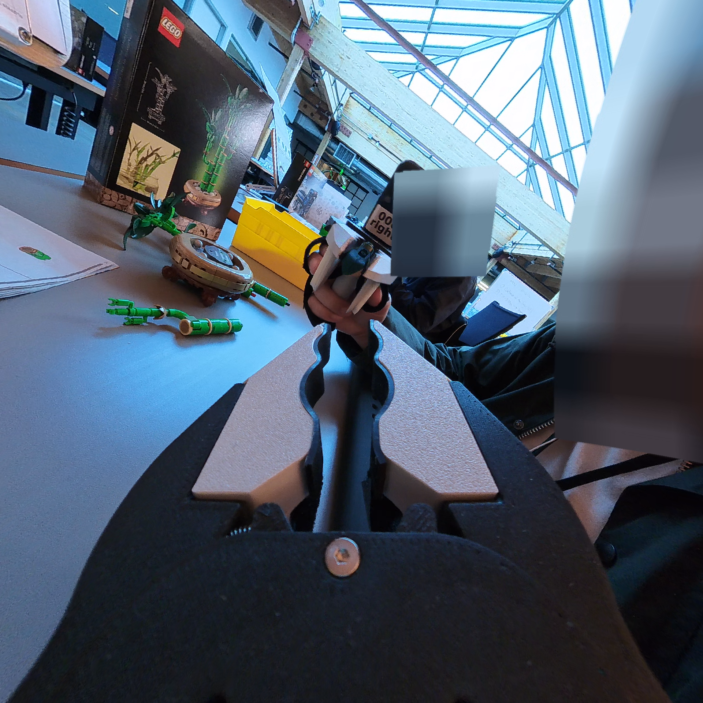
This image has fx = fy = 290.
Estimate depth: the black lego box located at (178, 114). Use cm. 41.8
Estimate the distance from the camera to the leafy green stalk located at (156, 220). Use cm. 38.8
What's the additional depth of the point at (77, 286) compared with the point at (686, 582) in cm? 7.1
